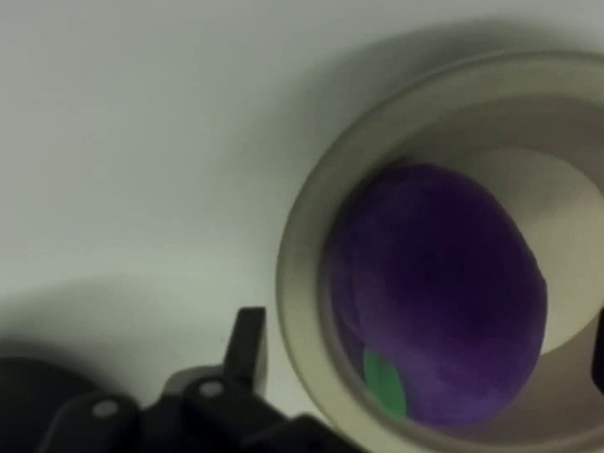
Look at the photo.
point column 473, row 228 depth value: 0.168m
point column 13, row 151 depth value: 0.235m
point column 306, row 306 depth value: 0.200m
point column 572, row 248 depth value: 0.222m
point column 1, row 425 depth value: 0.217m
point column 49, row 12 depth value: 0.217m
